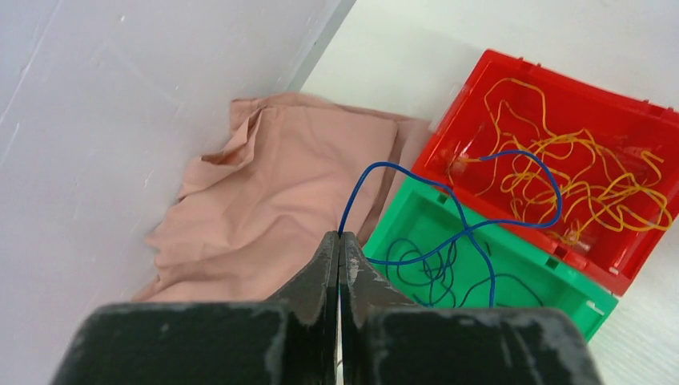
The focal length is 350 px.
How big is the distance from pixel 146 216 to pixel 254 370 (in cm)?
44.3

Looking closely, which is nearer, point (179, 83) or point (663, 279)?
point (663, 279)

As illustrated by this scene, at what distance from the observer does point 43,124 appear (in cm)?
28.2

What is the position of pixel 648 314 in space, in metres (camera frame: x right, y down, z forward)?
(0.243, 0.097, 0.275)

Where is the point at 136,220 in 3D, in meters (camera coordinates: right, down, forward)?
(-0.244, 0.032, 0.402)

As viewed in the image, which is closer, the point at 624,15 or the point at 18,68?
the point at 18,68

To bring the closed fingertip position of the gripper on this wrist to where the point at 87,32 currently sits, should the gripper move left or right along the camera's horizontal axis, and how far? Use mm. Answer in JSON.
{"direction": "left", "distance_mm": 201}

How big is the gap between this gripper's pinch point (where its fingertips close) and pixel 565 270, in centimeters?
18.0

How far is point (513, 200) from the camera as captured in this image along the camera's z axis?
0.315 meters

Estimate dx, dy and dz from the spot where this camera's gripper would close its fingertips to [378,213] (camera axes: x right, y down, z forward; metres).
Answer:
(0.036, 0.002, 0.209)

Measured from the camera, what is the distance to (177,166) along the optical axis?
0.405 metres

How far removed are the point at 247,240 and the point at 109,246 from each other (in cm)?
15.9

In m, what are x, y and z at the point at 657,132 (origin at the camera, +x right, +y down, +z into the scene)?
(0.217, -0.042, 0.238)

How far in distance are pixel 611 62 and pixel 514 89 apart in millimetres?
106

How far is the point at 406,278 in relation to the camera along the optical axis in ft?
1.158

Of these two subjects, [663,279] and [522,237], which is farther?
[663,279]

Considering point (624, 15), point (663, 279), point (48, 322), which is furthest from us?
point (48, 322)

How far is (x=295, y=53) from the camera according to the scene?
0.445 metres

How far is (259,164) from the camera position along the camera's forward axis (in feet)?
1.423

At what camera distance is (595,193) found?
0.282 metres

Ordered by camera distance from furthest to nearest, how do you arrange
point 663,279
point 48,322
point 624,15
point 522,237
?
point 48,322, point 624,15, point 663,279, point 522,237

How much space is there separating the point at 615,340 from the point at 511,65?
239mm

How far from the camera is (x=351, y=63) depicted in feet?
1.371

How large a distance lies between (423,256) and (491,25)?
249mm

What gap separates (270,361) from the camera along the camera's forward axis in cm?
3.0

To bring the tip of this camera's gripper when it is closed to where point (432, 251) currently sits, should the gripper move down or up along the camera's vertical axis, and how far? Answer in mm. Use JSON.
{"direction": "down", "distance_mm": 38}

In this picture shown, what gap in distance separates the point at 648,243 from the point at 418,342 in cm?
31.0
